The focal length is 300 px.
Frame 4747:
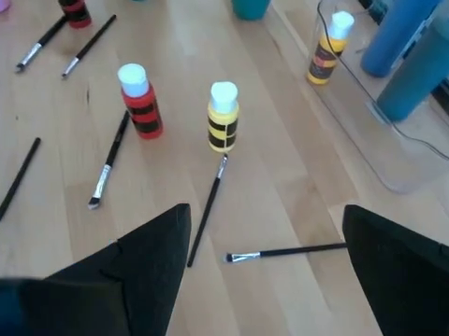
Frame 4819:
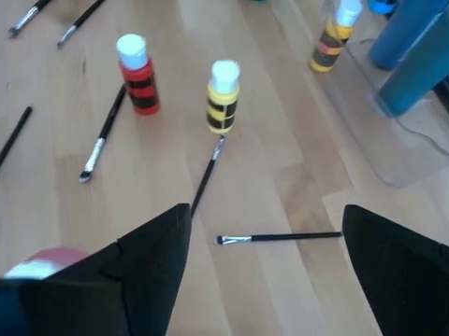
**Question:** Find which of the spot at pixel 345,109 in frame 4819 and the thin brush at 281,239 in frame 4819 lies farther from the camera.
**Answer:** the spot at pixel 345,109 in frame 4819

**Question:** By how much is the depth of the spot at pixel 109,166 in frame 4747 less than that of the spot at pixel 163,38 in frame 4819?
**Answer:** 6.7 cm

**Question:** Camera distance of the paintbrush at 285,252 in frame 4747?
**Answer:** 32.7 cm

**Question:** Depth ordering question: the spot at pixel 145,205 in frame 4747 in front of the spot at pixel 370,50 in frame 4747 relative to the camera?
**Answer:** yes

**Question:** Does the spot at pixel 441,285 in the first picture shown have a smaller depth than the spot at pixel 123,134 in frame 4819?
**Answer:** yes

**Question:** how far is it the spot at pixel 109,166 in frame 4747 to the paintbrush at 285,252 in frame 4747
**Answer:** 22.5 cm

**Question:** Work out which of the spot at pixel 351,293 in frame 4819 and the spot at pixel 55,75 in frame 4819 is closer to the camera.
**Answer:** the spot at pixel 351,293 in frame 4819

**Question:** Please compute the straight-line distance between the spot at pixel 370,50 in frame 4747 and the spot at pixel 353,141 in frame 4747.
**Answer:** 15.2 cm

